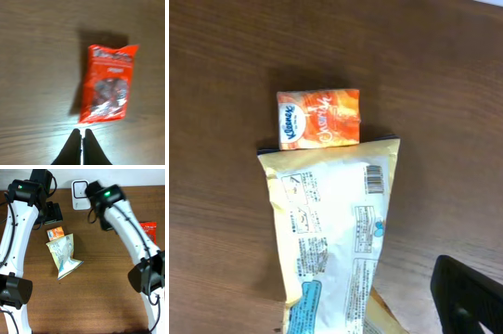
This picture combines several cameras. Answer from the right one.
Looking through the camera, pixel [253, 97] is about 28.8 cm away.
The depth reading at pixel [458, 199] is 34.0 cm.
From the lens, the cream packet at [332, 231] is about 27.3 cm away.
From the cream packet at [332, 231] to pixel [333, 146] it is 7.8 cm.
